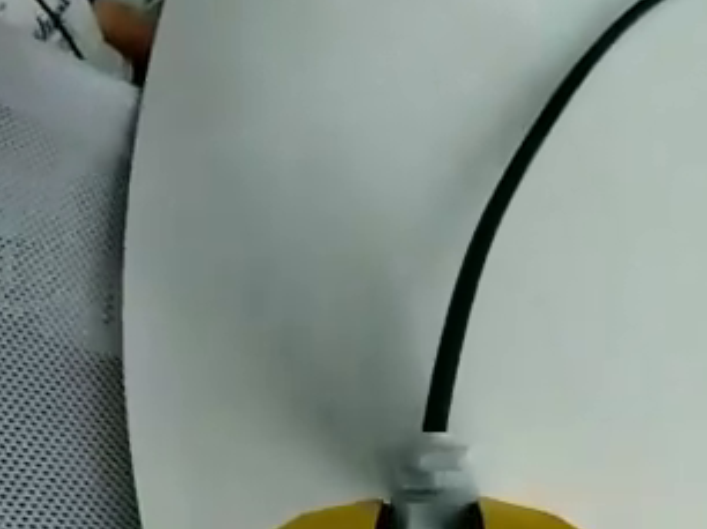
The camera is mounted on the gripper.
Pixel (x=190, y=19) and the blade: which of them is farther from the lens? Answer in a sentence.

The camera can't see the blade from here.

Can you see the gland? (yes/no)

yes

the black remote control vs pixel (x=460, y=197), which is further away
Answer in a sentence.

I'd need a view that shows the black remote control, and this one doesn't.

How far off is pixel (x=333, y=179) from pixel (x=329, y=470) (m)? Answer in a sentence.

The distance from pixel (x=329, y=470) to pixel (x=333, y=179) is 0.103 m.

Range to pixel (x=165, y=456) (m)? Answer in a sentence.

Measured from the camera, pixel (x=165, y=456) is 0.155 m away.

